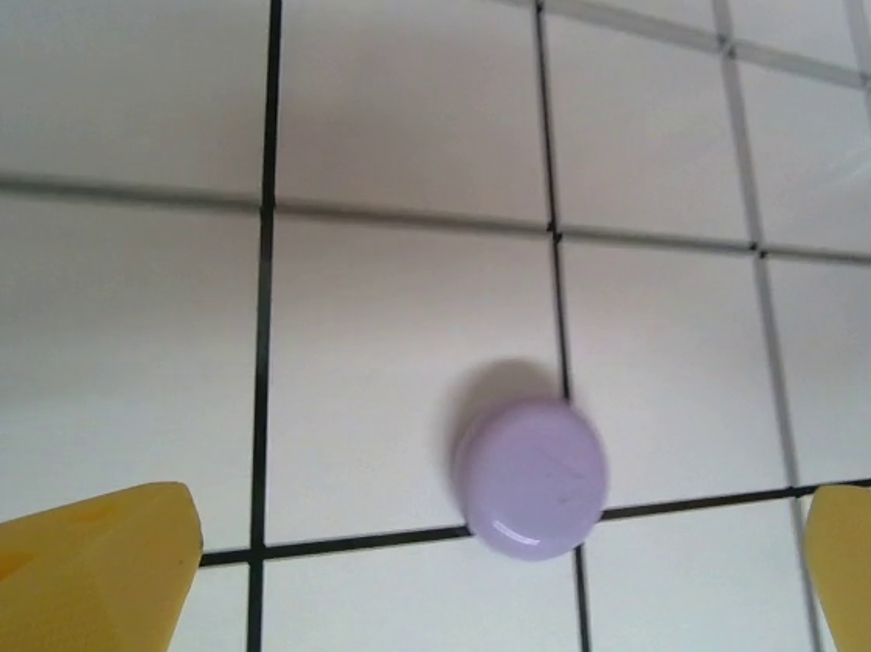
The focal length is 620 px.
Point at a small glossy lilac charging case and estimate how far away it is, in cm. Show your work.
Position in the image: (530, 472)
Endpoints: (516, 404), (547, 558)
Size in the image = sqrt((547 - 516)^2 + (558 - 404)^2) = 157 px
Actual size: about 4.6 cm
Depth = focal length * actual size / size in the image = 620 * 4.6 / 157 = 18.2 cm
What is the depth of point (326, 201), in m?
0.20
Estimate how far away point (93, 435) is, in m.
0.16
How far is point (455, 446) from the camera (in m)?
0.20
